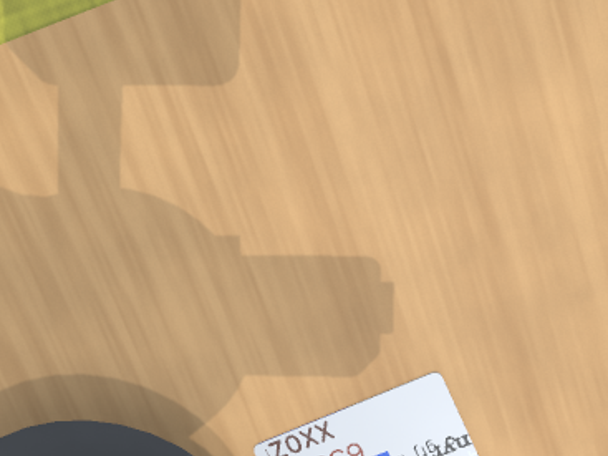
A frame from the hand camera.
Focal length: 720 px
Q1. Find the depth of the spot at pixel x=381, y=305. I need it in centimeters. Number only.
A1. 28.7

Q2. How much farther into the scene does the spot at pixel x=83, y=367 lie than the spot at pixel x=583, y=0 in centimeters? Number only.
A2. 4.2

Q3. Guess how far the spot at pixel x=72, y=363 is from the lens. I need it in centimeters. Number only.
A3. 30.1

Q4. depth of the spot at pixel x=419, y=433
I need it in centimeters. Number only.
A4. 29.7

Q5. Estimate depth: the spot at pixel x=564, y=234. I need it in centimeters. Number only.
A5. 27.7

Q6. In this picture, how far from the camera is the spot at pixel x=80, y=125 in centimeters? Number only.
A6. 28.1

